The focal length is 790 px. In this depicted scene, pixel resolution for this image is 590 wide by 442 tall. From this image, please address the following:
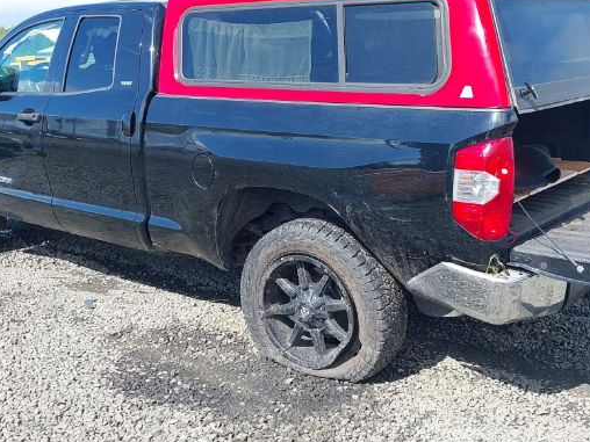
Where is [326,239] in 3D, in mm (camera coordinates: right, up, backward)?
(153, -88, -3762)

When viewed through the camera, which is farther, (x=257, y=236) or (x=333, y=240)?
(x=257, y=236)

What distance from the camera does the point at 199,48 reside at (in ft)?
14.3

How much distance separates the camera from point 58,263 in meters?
6.05

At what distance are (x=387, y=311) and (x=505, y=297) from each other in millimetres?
638

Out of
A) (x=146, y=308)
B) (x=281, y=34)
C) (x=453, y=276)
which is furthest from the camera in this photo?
(x=146, y=308)

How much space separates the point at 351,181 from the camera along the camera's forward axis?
3.55 metres

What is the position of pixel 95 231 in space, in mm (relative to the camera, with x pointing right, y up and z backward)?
(-1250, -64, -4972)

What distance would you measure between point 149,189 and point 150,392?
1199 millimetres

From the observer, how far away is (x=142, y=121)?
14.5 feet

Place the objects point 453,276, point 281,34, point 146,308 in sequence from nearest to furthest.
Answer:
point 453,276
point 281,34
point 146,308

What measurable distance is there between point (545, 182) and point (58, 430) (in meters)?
2.65

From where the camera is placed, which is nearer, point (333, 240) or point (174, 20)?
point (333, 240)

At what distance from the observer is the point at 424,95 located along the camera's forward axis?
3377 mm

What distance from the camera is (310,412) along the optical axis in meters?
3.67

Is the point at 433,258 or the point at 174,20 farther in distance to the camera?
the point at 174,20

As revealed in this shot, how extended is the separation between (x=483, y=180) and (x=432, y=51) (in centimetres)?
65

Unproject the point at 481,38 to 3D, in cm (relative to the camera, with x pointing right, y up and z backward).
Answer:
(79, 77, -327)

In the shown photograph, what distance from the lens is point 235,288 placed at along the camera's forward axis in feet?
18.0

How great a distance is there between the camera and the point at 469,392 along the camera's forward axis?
12.7ft

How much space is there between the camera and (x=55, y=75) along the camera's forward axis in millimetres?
5101

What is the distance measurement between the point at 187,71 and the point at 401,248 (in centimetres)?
168

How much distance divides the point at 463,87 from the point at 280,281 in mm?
1416
